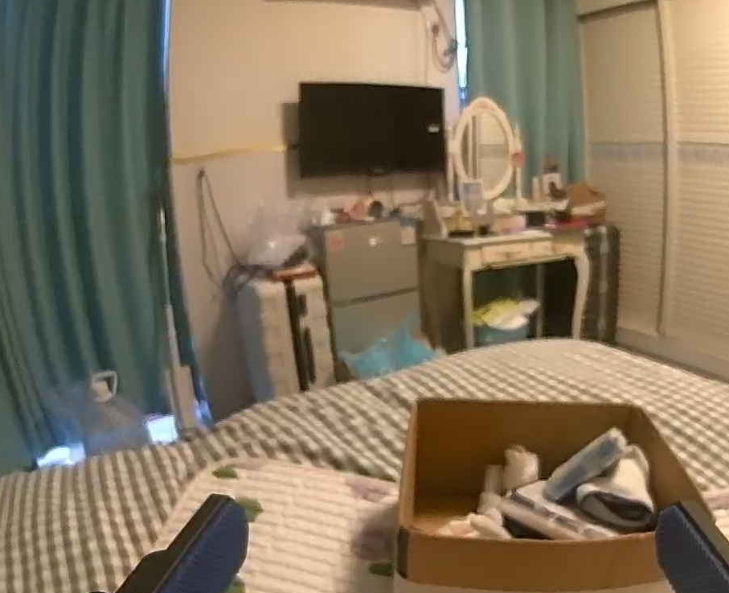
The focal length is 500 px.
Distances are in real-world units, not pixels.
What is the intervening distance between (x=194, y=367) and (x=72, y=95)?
133.5 cm

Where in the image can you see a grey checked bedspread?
[10, 529]

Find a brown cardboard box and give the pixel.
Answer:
(523,563)

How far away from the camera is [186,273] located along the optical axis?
6.755 ft

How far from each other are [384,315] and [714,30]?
2.135 meters

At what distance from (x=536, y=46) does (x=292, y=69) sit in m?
1.376

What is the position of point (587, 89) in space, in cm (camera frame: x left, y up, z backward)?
(-128.5, 130.4, -261.9)

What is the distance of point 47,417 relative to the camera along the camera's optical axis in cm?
184.4

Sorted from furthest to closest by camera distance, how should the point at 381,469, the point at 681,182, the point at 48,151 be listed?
the point at 681,182 > the point at 48,151 > the point at 381,469

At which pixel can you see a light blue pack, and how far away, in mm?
(584, 463), 343 mm

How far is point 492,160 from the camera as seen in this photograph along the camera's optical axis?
2.474 metres

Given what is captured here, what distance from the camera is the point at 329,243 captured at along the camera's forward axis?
1.883 metres

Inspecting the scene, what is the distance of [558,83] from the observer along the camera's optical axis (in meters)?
2.566

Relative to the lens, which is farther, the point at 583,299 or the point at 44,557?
the point at 583,299

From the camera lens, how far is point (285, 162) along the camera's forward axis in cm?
214.1

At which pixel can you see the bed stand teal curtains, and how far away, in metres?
[66, 182], 1.811 metres

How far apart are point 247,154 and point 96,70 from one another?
0.823m

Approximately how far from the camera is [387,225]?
2008mm

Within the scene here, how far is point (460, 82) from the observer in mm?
2402

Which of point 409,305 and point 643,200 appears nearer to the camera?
point 409,305

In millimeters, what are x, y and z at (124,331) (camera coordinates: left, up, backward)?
(1059, -119, -2001)
